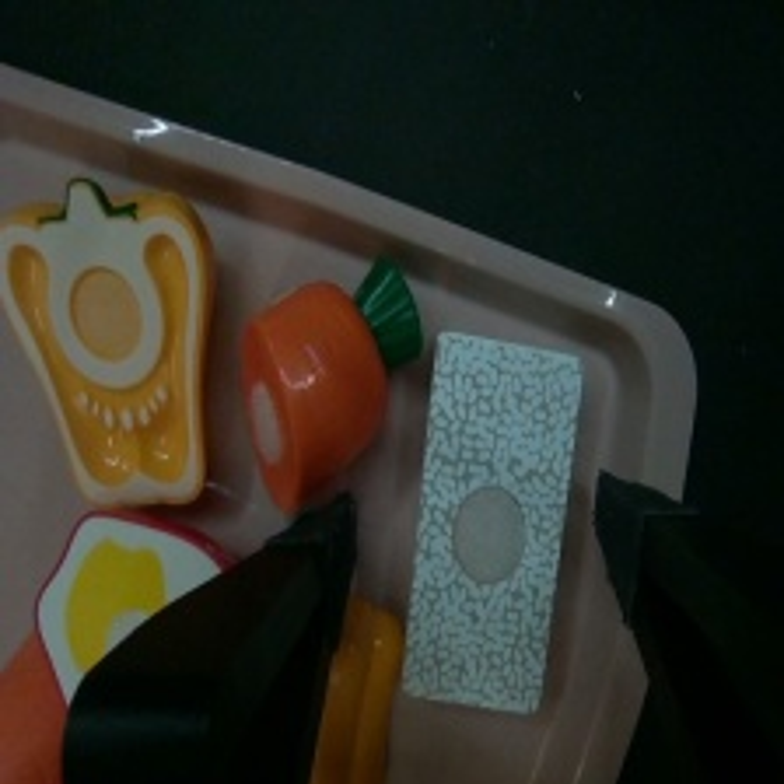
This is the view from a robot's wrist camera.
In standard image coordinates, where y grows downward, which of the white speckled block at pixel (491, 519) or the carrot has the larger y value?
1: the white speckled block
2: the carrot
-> 1
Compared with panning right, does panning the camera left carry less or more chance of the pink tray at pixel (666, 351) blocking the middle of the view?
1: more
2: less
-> 2
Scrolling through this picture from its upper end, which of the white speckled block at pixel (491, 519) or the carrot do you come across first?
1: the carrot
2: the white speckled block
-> 1
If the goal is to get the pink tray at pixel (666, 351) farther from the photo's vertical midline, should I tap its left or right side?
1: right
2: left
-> 2
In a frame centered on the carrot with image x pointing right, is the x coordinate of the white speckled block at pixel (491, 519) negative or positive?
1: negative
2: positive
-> 2
